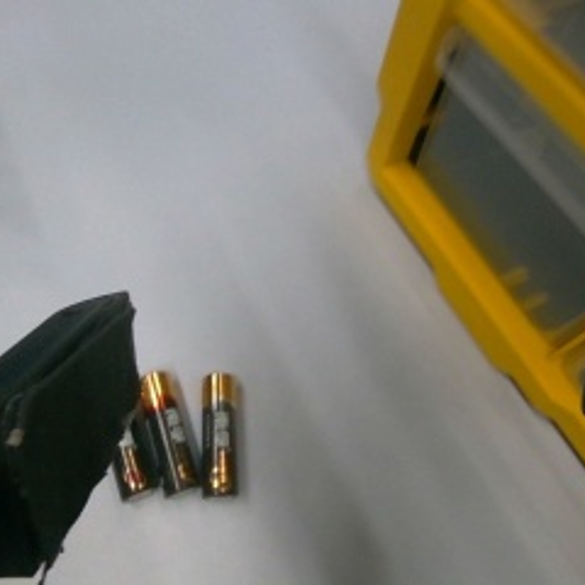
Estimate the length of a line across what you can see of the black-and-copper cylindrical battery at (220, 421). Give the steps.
Actual size: about 4.8 cm
Opposite edges: (220, 374), (220, 496)
Size in pixels = 496 - 374 = 122 px
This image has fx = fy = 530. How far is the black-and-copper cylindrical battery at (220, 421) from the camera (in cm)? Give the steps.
Depth = focal length * actual size / size in pixels = 530 * 4.8 / 122 = 20.9 cm
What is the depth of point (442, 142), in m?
0.242
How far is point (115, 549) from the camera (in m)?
0.197
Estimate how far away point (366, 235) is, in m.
0.280
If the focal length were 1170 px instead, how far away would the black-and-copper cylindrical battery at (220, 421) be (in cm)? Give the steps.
Depth = focal length * actual size / size in pixels = 1170 * 4.8 / 122 = 46.0 cm
